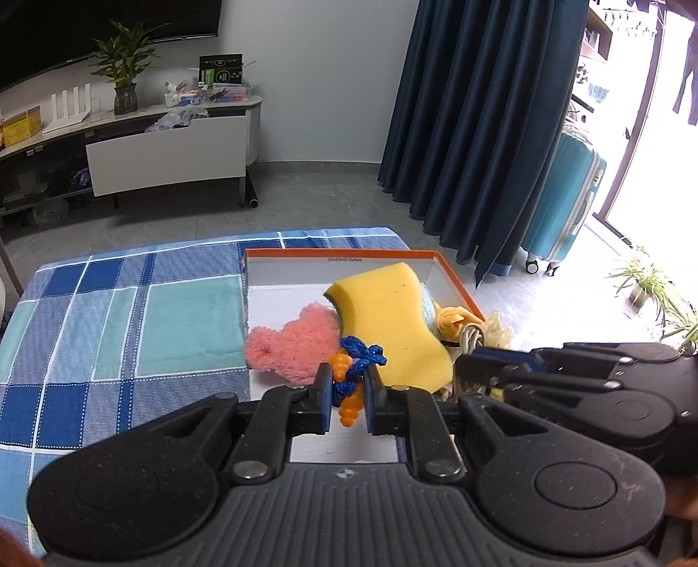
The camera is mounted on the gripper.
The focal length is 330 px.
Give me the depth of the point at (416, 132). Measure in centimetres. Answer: As far as I can tell, the point at (416, 132) is 130.0 cm from the camera.
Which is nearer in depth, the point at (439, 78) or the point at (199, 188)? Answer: Of the point at (439, 78) and the point at (199, 188), the camera is closer to the point at (439, 78).
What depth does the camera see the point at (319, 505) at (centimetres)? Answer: From the lens, the point at (319, 505) is about 5.0 cm away.
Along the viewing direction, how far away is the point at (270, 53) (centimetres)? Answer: The estimated depth of the point at (270, 53) from the camera is 114.5 cm.
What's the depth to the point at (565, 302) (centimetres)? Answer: The camera sees the point at (565, 302) at a depth of 115.9 cm.
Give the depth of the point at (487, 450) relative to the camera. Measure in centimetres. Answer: The point at (487, 450) sits 6.8 cm from the camera.
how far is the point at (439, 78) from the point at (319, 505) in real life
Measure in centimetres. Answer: The direct distance between the point at (319, 505) and the point at (439, 78) works out to 151.2 cm.
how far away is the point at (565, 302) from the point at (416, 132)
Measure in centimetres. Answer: The 3D distance between the point at (416, 132) and the point at (565, 302) comes to 98.5 cm.
